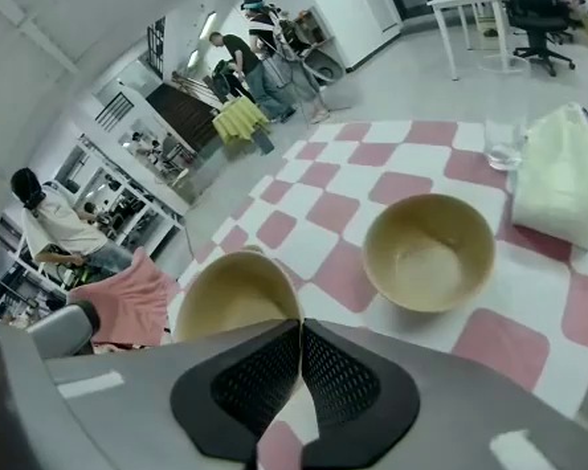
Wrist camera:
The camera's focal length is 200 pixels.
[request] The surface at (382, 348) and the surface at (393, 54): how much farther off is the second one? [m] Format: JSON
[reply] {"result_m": 2.3}
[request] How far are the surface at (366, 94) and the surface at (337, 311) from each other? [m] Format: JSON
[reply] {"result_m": 2.7}
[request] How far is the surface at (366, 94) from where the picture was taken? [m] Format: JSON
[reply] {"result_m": 2.0}
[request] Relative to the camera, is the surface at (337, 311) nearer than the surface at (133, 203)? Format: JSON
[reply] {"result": true}
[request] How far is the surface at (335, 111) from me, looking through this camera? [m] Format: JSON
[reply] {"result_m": 2.2}
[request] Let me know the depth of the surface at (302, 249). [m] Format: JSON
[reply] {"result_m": 0.3}
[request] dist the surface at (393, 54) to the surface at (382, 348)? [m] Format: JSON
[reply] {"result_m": 4.2}
